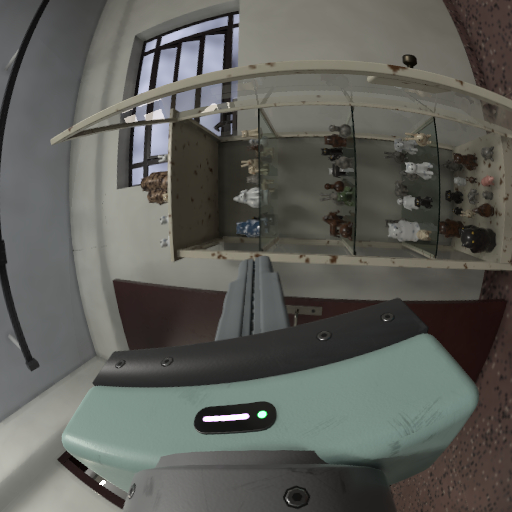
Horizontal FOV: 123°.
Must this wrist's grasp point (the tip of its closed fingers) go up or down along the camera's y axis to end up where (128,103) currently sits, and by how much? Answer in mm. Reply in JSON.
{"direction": "up", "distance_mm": 206}

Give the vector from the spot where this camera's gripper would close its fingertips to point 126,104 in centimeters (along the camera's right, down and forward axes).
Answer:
(-16.7, -20.6, 4.4)

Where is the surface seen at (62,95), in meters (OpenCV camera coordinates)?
(-1.450, -1.202, 1.063)

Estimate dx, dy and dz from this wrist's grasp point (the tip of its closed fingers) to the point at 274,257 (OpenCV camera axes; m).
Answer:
(0.052, -0.008, 0.499)

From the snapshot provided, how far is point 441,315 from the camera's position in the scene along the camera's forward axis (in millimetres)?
780

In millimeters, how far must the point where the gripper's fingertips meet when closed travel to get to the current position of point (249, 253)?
516

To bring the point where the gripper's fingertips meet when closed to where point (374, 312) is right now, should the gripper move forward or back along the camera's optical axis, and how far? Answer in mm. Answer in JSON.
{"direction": "back", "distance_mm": 118}

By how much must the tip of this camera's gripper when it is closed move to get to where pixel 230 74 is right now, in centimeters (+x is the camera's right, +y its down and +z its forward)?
(-2.8, -20.0, 1.0)

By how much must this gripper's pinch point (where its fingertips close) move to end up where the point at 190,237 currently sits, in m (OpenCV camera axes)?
(-0.241, -0.080, 0.661)

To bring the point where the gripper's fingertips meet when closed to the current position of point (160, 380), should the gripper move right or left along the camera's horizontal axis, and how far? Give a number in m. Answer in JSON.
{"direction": "left", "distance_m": 0.030}

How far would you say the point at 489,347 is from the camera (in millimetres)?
730

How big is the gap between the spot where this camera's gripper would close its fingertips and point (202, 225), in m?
0.794

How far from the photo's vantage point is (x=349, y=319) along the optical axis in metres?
0.068

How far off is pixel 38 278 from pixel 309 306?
1713mm

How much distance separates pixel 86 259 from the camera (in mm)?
1417

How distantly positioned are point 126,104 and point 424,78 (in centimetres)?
34.5

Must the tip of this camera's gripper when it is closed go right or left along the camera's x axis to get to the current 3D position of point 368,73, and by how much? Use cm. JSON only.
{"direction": "right", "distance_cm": 11.1}

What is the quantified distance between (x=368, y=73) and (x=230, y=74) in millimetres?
141

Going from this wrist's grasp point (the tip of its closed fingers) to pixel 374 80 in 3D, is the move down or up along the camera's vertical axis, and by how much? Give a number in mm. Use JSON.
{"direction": "up", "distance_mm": 213}

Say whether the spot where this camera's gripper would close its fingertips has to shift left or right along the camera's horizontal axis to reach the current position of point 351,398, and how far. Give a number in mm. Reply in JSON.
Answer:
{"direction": "right", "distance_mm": 19}
